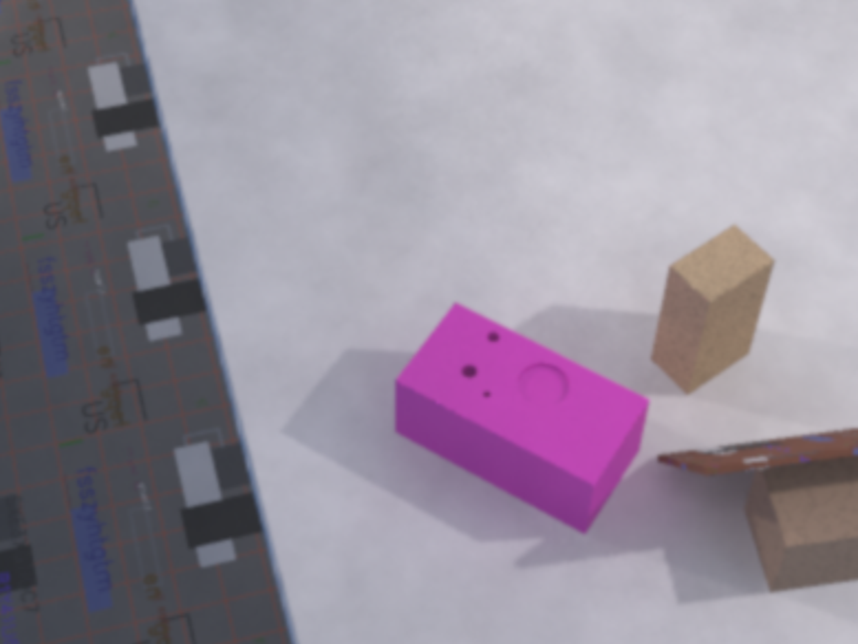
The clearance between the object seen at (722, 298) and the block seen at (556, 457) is 5.0 cm.
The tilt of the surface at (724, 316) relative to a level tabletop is 90°.
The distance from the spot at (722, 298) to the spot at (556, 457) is 13.2 cm.
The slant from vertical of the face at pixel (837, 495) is 90°.
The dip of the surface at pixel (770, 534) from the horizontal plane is 89°.
